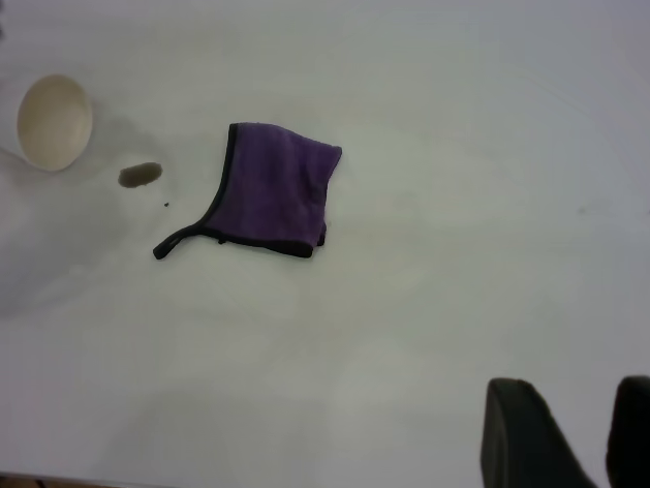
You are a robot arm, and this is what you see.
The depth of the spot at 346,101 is 631 millimetres.
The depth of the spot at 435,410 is 468 millimetres.
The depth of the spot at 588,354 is 486 millimetres.
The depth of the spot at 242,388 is 483 millimetres.
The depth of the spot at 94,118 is 634 millimetres.
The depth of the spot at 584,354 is 486 millimetres.
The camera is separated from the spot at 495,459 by 111 millimetres.
